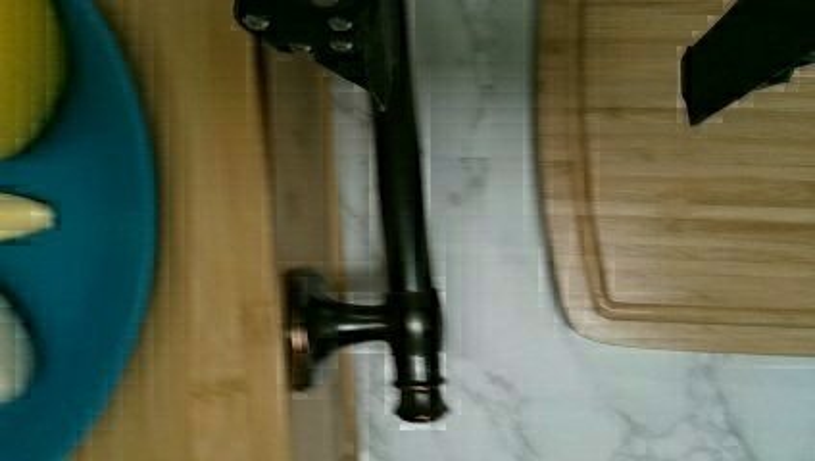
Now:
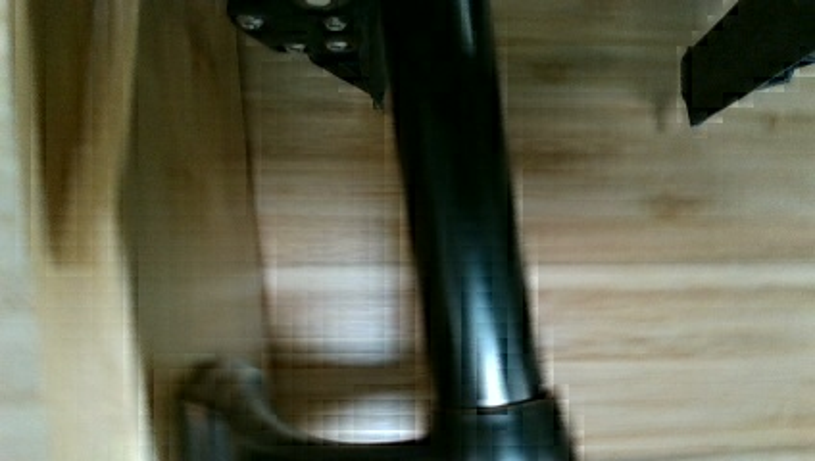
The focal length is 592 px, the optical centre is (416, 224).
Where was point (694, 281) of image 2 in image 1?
out of view
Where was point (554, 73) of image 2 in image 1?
out of view
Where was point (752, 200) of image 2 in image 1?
out of view
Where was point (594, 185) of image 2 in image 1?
out of view
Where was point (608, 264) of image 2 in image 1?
out of view
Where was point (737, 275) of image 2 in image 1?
out of view
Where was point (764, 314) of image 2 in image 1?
out of view
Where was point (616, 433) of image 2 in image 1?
out of view
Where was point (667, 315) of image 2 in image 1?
out of view
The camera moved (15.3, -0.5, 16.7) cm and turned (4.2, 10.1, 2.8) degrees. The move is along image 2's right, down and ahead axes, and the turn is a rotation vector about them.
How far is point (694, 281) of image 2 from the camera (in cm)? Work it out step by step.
Same point in image 1: out of view, so can't triangulate
Depth by eye ≈ 18.8 cm
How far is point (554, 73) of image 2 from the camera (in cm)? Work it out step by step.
Same point in image 1: out of view, so can't triangulate
Depth by eye ≈ 18.8 cm
